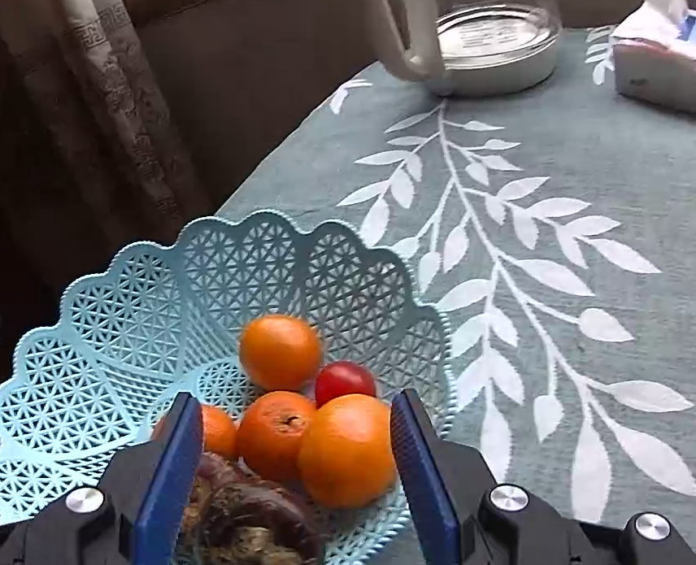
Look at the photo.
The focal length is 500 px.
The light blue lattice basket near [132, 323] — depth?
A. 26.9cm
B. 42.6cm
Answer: A
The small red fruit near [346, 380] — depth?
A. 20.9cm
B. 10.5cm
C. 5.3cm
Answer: A
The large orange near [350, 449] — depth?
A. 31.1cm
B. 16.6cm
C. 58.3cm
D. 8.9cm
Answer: B
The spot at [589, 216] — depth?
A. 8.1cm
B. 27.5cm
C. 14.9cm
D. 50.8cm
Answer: B
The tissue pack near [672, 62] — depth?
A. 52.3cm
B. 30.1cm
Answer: B
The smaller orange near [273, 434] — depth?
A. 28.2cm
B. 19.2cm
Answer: B
